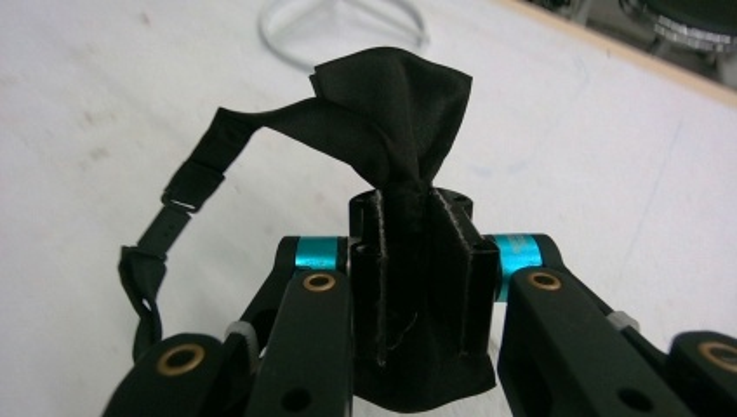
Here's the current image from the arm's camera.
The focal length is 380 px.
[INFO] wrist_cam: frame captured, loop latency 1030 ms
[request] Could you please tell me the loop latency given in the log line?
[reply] 1030 ms
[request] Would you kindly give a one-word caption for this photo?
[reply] Grasping
[request] I need to know if the surface at (480,318) is closer than 0.1 m to the camera. True or false?
[reply] True
[request] What depth does the camera see the surface at (372,120) at?
[reply] 0.111 m
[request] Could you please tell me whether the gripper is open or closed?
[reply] Closed on an item
[request] How far is the surface at (729,191) away from the strap at (395,105)?
[reply] 0.255 m
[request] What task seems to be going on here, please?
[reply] Picking up a black bow tie
[request] which is deeper the strap at (395,105) or the surface at (649,235)
[reply] The surface at (649,235)
